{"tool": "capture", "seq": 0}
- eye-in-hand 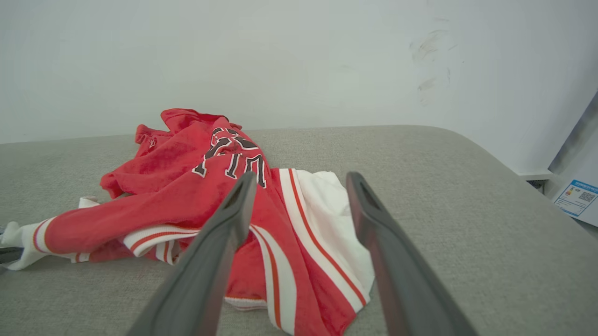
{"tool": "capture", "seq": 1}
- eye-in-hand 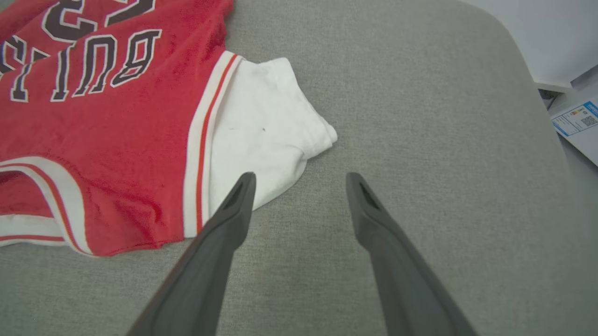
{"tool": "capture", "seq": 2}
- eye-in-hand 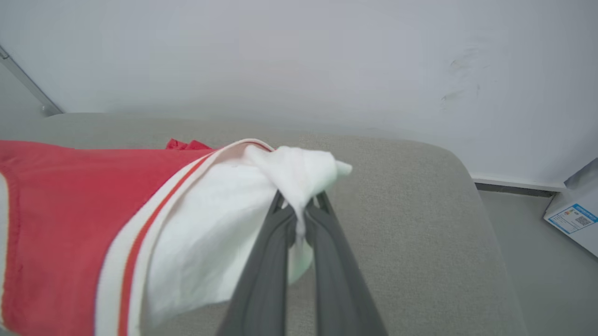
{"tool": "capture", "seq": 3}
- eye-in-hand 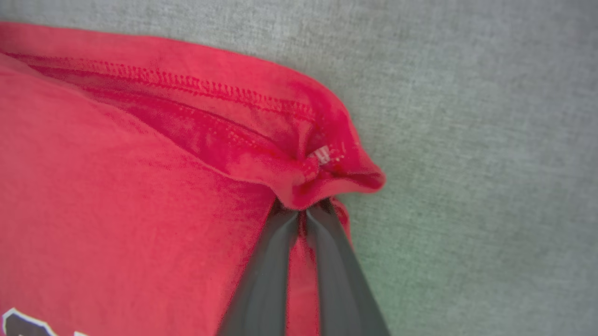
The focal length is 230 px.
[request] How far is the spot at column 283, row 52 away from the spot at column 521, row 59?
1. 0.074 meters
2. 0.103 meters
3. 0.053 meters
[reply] 1. 0.074 meters
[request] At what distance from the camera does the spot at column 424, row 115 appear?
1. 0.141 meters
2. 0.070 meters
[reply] 2. 0.070 meters
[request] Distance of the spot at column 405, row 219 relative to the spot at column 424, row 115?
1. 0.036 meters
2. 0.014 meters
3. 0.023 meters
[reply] 1. 0.036 meters
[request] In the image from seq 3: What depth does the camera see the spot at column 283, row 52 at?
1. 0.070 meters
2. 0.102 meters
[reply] 1. 0.070 meters
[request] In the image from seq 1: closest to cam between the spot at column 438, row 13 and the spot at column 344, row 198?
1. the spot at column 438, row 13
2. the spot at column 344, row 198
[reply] 2. the spot at column 344, row 198
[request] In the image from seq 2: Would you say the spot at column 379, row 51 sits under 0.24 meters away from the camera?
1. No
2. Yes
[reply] 1. No
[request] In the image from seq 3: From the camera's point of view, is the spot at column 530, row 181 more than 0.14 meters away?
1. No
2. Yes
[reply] 1. No
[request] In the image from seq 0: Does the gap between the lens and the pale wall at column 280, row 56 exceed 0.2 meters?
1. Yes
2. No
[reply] 1. Yes
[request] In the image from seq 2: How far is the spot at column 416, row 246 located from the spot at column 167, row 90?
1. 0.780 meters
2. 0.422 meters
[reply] 1. 0.780 meters
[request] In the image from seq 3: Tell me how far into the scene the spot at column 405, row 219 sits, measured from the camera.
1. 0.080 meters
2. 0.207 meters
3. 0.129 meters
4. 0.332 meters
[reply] 1. 0.080 meters
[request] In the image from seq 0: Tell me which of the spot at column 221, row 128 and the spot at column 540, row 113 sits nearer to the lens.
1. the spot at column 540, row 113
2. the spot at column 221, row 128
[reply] 2. the spot at column 221, row 128
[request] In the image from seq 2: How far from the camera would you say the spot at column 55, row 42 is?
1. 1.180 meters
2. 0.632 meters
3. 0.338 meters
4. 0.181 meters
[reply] 2. 0.632 meters
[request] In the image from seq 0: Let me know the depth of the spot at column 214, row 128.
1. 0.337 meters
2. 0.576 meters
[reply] 1. 0.337 meters
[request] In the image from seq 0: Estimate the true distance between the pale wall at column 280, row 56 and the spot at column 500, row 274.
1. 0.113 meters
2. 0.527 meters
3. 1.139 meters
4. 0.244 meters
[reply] 2. 0.527 meters
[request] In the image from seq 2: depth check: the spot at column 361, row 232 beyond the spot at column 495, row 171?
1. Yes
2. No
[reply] 2. No
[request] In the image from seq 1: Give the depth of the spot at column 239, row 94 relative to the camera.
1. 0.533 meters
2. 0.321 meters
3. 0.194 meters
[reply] 3. 0.194 meters
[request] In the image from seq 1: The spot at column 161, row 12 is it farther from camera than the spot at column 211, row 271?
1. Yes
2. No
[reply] 1. Yes
